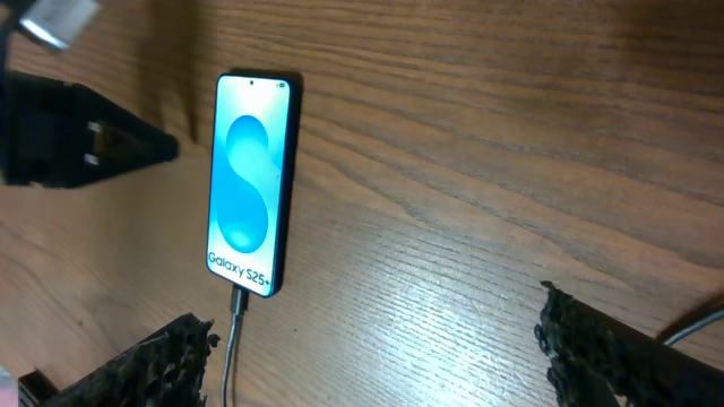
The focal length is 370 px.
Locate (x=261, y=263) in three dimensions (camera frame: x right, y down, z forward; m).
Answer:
(-0.070, 0.046, 0.268)

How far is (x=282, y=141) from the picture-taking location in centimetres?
24.5

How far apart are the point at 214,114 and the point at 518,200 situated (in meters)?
0.221

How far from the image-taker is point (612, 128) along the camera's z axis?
165mm

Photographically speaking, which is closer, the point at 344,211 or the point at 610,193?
the point at 610,193

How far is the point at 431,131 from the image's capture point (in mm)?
205

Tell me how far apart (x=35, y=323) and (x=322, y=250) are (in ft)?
1.684

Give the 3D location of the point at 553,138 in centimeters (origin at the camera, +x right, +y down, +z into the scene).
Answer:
(9.4, -3.1, 17.6)

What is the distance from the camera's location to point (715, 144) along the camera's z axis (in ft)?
0.487

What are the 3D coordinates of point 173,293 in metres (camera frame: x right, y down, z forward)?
(-0.172, 0.086, 0.340)

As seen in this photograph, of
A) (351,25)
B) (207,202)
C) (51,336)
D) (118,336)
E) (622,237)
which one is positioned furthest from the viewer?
(51,336)

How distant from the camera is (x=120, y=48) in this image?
1.114ft

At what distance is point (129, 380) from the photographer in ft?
0.223

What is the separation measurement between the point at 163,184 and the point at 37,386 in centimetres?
43.0

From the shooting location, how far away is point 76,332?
1.472ft

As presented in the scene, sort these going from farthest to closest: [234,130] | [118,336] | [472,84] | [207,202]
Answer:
[118,336] > [207,202] > [234,130] > [472,84]

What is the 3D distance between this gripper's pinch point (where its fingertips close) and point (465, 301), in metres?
0.128

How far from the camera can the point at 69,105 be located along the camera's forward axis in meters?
0.224

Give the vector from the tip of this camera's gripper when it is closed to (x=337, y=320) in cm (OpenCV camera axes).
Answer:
(-1.4, 4.6, 15.6)

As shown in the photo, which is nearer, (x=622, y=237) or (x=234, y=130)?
(x=622, y=237)

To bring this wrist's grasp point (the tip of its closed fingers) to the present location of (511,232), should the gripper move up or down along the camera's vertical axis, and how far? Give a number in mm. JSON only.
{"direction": "up", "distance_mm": 19}

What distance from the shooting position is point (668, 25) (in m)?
0.152

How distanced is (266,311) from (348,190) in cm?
12.3

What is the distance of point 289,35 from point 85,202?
32.1 cm

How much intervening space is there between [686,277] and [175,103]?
35.3 cm

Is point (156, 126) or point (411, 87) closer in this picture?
point (411, 87)

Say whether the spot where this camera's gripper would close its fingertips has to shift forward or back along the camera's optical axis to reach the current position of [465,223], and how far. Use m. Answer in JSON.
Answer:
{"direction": "forward", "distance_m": 0.107}
